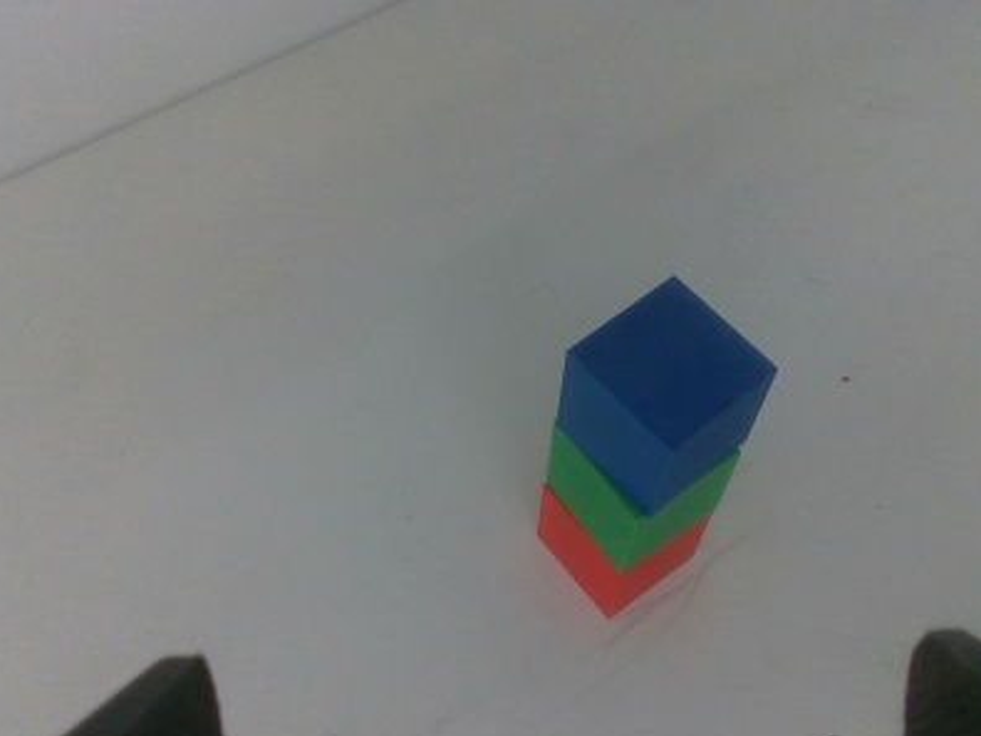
[request] Do you know how wide the blue cube at pixel (670, 375) is? No need to be exact.
[reply] approx. 7 centimeters
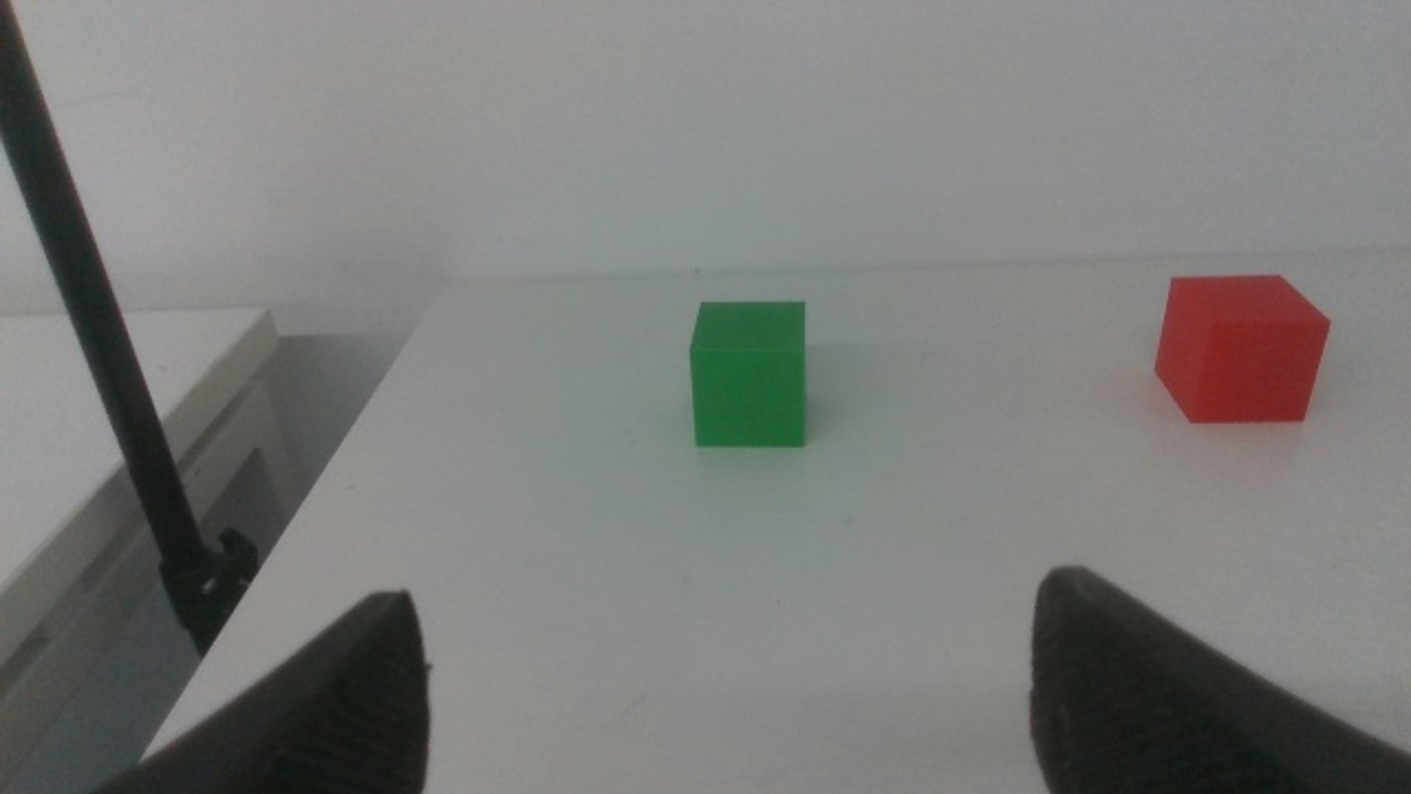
[request] Do you know how wide the green cube at pixel (746, 342) is? No need to be exact.
[reply] approx. 5 centimeters
